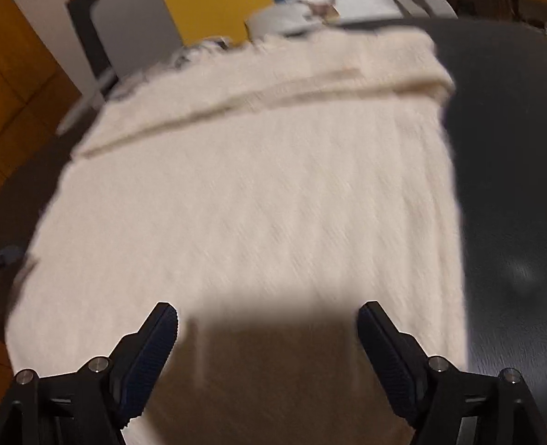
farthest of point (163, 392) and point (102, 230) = point (102, 230)
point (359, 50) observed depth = 0.236 m
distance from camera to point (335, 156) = 0.179 m
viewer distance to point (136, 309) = 0.156 m
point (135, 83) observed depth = 0.790 m
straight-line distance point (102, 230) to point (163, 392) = 0.156 m
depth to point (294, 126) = 0.212 m
